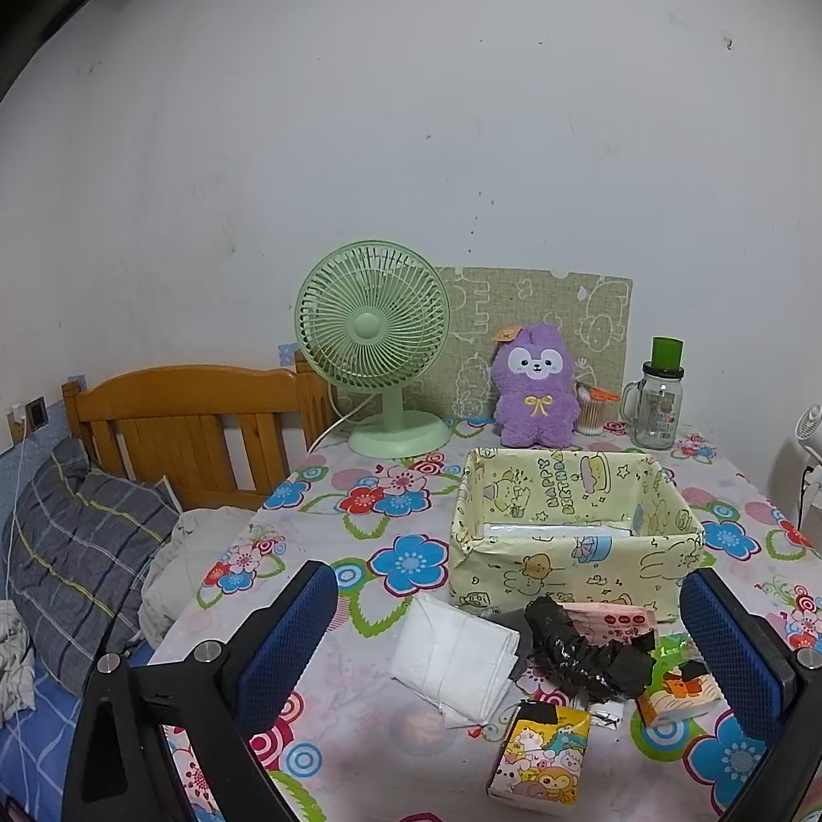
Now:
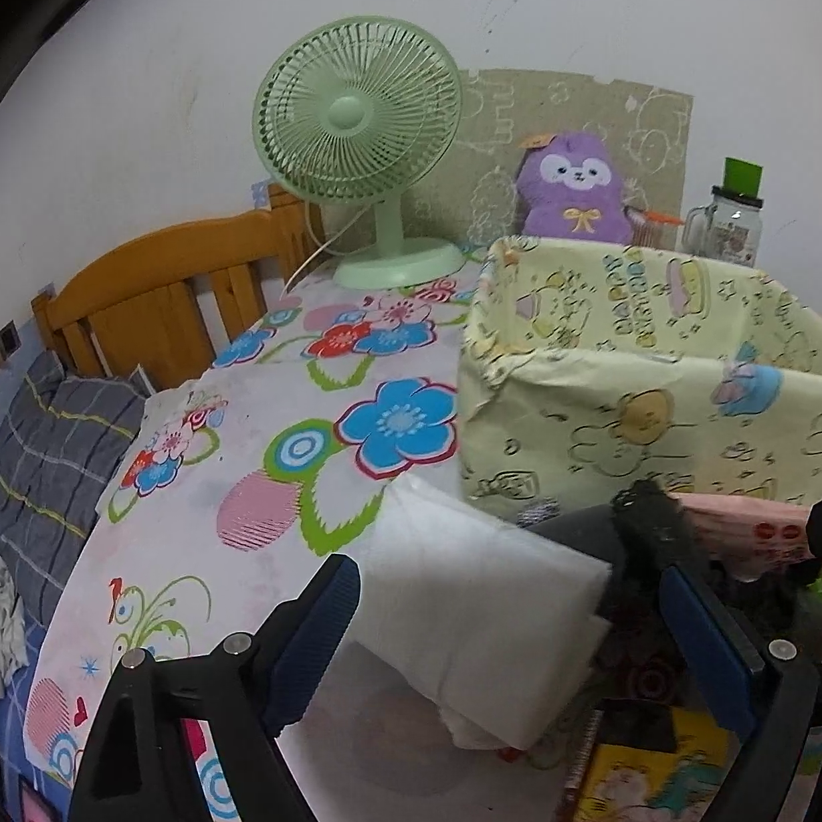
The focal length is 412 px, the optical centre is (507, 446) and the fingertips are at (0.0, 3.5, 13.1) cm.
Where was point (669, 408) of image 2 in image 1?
[549, 562]
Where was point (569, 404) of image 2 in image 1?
[500, 561]
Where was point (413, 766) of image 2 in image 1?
[423, 742]
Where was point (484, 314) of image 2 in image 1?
[462, 516]
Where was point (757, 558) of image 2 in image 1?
[610, 635]
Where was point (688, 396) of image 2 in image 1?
[558, 555]
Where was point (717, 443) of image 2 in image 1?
[582, 576]
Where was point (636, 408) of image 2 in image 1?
[532, 563]
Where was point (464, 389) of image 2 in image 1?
[452, 554]
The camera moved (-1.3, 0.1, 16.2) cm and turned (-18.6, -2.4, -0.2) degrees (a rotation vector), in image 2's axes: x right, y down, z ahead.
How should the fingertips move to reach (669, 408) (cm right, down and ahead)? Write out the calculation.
Same point in image 1: (549, 562)
Lens distortion: small
With the camera's turn undone = (549, 562) rotated by (18.6, 2.4, 0.2) degrees = (565, 426)
Parallax in x = 565 - 669 = -104 px
Pixels from centre = 565 - 507 = 58 px
Depth = (focal length * move right - pixels from centre * move ahead) / parallax = (412 * (-1.3) - 58 * 16.2) / (-104) = (-535.6 - 939.6) / (-104) = -1475.2 / (-104) = 14.2 cm
Right of the camera: about 5.9 cm
Down from the camera: about -1.4 cm
From the fingertips = (right, down, depth) - fingertips = (5.9, -1.4, 14.2) - (0.0, 3.5, 13.1) = (5.9, -4.9, 1.1) cm
Between the fingers? no
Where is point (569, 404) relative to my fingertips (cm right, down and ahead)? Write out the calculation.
Same point in image 1: (500, 561)
Lens distortion: small
With the camera's turn undone = (500, 561) rotated by (18.6, 2.4, 0.2) degrees = (517, 424)
Parallax in x = 517 - 569 = -52 px
Pixels from centre = 517 - 507 = 10 px
Depth = (focal length * move right - pixels from centre * move ahead) / parallax = (412 * (-1.3) - 10 * 16.2) / (-52) = (-535.6 - 162) / (-52) = -697.6 / (-52) = 13.4 cm
Right of the camera = (x - centre x) * depth / focal length = (569 - 507) * 13.4 / 412 = 2.0 cm
Down from the camera = (y - centre y) * depth / focal length = (404 - 446) * 13.4 / 412 = -1.4 cm
From the fingertips = (right, down, depth) - fingertips = (2.0, -1.4, 13.4) - (0.0, 3.5, 13.1) = (2.0, -4.9, 0.3) cm
Between the fingers? no
